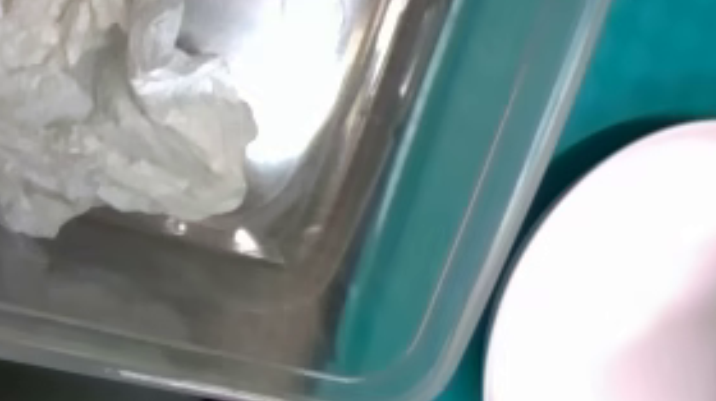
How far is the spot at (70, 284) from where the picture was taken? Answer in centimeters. 21.8
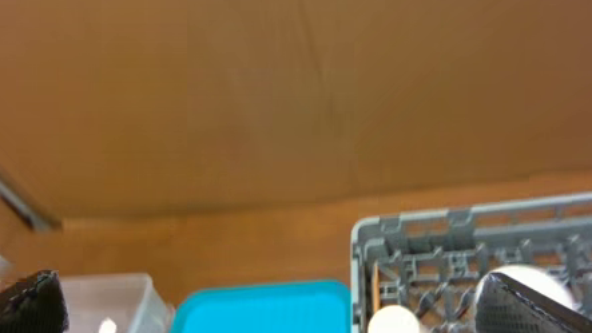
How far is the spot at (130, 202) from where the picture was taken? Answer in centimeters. 95.5
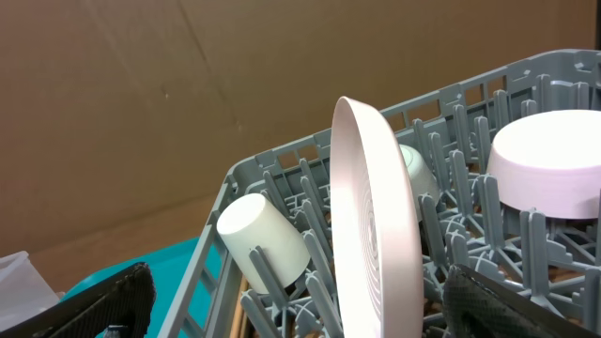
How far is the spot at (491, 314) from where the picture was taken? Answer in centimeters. 7.3
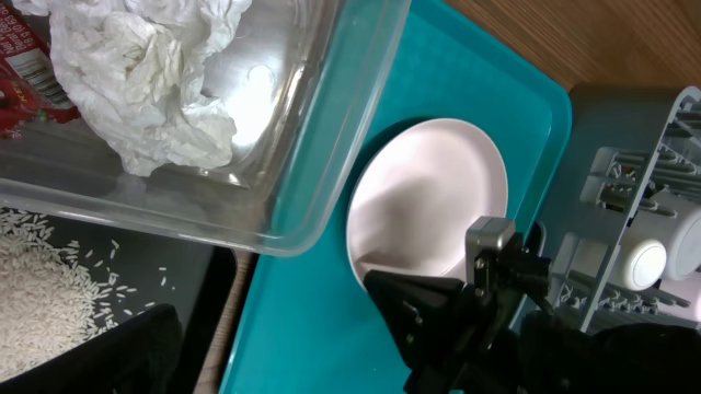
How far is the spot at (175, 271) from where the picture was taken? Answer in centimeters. 26.2
